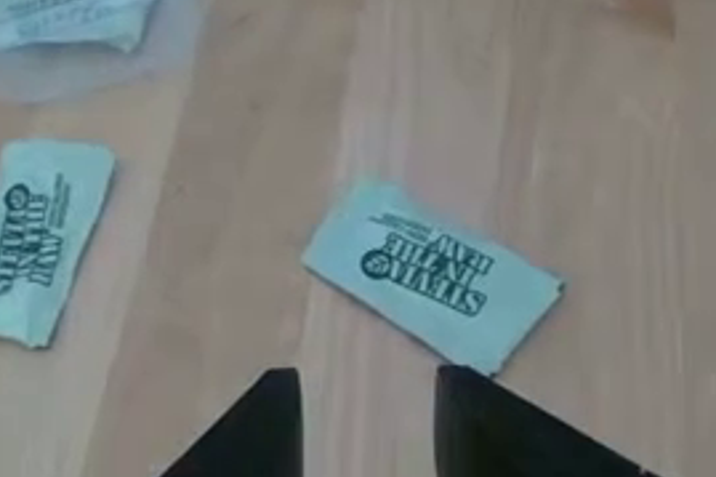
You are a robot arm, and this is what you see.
Quick one: depth of the green sachet at (3, 289) in cm? Use a full sentence. Answer: Looking through the camera, the green sachet at (3, 289) is about 23.2 cm away.
In this picture, how far from the camera is the green-white paper Truvia sachet at (448, 283) in cm? Use a full sentence. Answer: Relative to the camera, the green-white paper Truvia sachet at (448, 283) sits at a depth of 21.9 cm.
Measure the straight-line distance from the green-white paper Truvia sachet at (448, 283) to the green sachet at (3, 289). Give it in cm. Use a full sentence. Answer: Going straight from the green-white paper Truvia sachet at (448, 283) to the green sachet at (3, 289) covers 11.8 cm.
Tell me how long the green-white paper Truvia sachet at (448, 283) is, end to end. Give it in cm. Use a full sentence. Answer: Measured end to end, the green-white paper Truvia sachet at (448, 283) is approximately 5.9 cm.
